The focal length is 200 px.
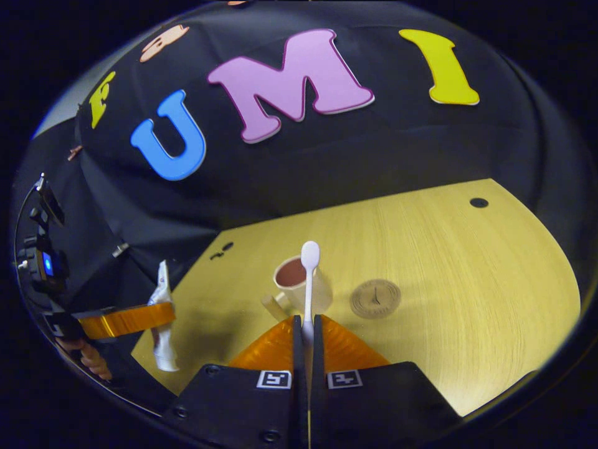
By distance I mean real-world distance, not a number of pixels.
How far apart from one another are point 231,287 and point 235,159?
1.318 feet

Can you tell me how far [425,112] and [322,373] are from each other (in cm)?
56.5

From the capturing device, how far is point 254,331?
13.17 inches

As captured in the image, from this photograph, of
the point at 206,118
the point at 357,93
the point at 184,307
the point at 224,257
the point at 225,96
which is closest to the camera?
the point at 357,93

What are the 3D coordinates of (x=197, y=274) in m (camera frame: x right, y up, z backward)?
(-0.359, -0.199, -0.626)

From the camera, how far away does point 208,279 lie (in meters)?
0.564

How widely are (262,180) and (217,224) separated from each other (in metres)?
0.297

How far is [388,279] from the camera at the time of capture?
32.5 cm

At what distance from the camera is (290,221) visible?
689mm

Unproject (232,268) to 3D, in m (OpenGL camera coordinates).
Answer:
(-0.201, -0.150, -0.571)

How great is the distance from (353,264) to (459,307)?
239mm

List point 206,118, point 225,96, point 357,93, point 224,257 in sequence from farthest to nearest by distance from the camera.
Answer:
point 224,257
point 206,118
point 225,96
point 357,93

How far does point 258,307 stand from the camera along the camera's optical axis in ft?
1.294

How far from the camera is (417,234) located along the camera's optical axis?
38.6 cm

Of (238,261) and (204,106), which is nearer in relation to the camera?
(204,106)

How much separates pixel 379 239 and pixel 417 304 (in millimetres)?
207

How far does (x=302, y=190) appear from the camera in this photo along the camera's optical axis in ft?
1.923

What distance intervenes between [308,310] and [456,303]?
256 mm

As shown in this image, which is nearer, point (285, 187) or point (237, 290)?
point (237, 290)

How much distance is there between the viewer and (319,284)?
302 mm

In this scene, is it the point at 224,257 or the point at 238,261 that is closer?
the point at 238,261

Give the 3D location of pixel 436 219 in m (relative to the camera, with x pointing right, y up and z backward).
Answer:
(0.327, 0.015, -0.395)

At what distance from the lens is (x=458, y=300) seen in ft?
0.706
